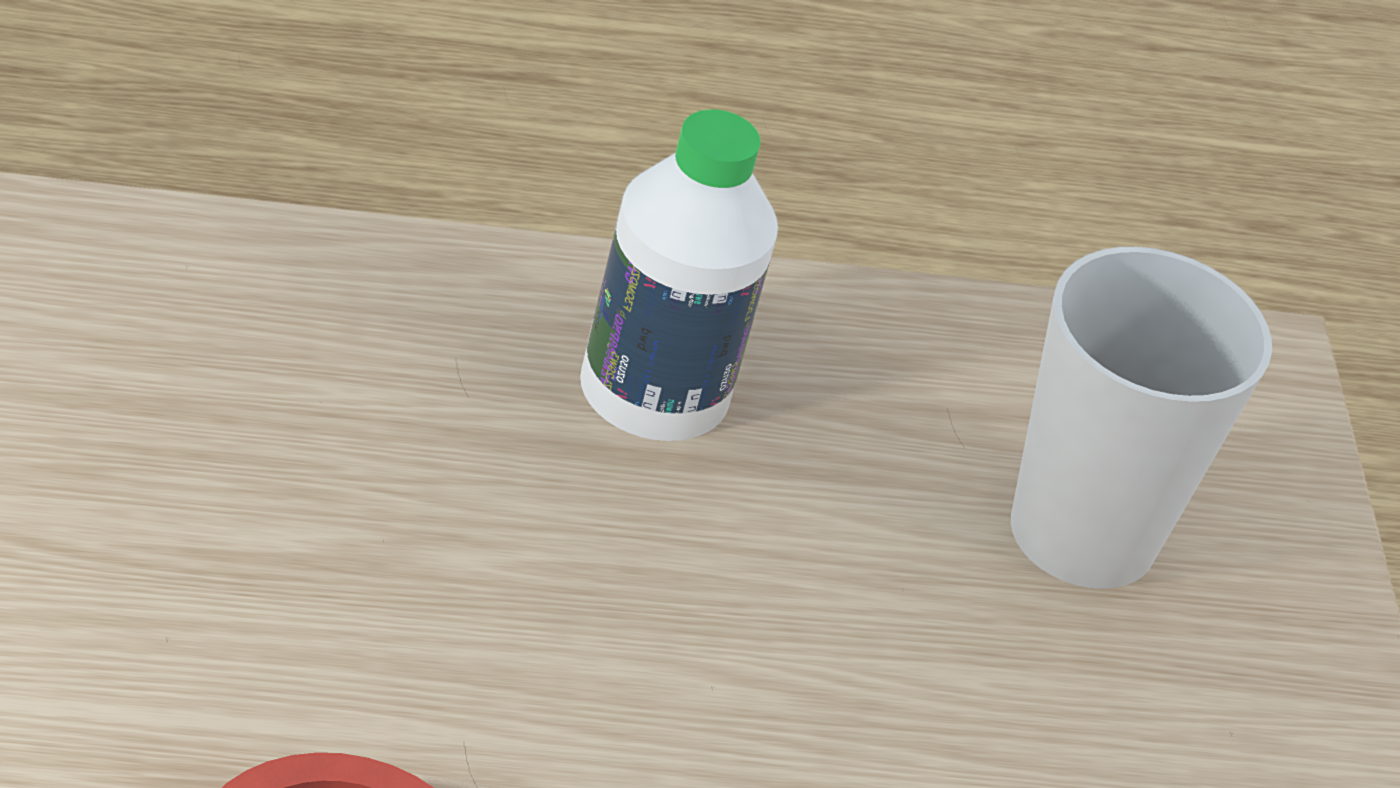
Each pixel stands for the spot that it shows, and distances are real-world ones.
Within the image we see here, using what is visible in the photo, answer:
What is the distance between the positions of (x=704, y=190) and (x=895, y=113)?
5.825 ft

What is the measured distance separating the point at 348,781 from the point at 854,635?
8.88 inches

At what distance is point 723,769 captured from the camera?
1.411 m

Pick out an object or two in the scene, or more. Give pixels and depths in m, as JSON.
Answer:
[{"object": "cup", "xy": [1121, 433], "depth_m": 1.449}]

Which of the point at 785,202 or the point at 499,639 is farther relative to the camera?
the point at 785,202

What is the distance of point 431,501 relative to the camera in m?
1.480

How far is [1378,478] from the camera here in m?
3.014

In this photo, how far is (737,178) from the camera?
4.790 feet

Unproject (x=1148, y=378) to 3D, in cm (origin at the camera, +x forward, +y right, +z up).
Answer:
(152.2, 17.4, 0.6)

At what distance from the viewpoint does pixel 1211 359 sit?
4.921 feet

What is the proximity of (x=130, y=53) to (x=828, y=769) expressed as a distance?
1784 mm

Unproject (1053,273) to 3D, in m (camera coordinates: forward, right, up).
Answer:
(3.115, 0.281, 0.096)

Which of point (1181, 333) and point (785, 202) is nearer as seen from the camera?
point (1181, 333)

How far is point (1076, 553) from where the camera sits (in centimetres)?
150.3

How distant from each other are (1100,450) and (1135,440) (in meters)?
0.016

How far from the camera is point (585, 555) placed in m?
1.475

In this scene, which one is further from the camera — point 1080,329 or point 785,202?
point 785,202

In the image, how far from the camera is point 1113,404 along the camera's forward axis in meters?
1.440
